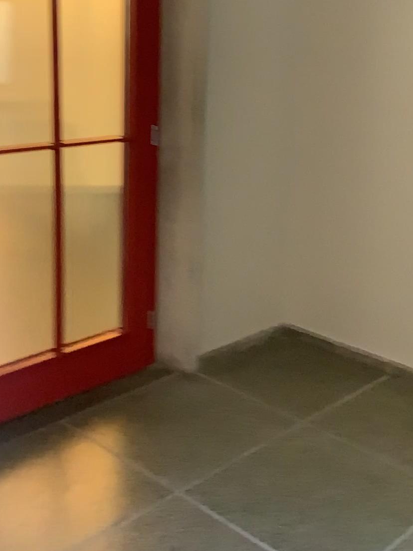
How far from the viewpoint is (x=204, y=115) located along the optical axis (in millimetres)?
3458

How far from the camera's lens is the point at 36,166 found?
3.07m

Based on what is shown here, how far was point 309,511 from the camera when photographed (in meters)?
2.75

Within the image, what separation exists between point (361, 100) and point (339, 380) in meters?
1.30

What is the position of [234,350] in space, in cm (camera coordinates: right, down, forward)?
(14, 37, 396)

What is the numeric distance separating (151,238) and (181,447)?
96 cm

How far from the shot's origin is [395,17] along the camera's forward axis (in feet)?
11.2

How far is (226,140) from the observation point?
3610 millimetres

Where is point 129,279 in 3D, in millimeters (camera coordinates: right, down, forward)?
(-344, 17, 3574)

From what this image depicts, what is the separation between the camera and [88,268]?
3407mm

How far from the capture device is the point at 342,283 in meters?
3.90

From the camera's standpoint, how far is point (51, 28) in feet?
9.60

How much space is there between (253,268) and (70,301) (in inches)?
40.2

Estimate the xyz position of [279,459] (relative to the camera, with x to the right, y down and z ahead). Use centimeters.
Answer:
(28, 69, 305)

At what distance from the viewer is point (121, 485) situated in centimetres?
284
